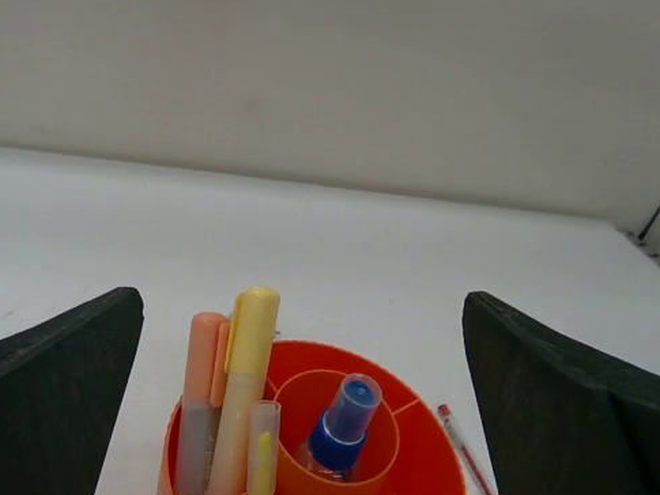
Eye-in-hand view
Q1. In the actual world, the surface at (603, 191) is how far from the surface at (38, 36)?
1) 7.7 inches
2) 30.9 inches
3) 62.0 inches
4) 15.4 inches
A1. 2

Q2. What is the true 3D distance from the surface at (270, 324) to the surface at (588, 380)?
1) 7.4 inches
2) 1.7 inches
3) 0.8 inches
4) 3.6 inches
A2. 1

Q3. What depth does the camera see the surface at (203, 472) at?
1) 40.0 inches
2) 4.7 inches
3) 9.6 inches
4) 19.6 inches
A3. 3

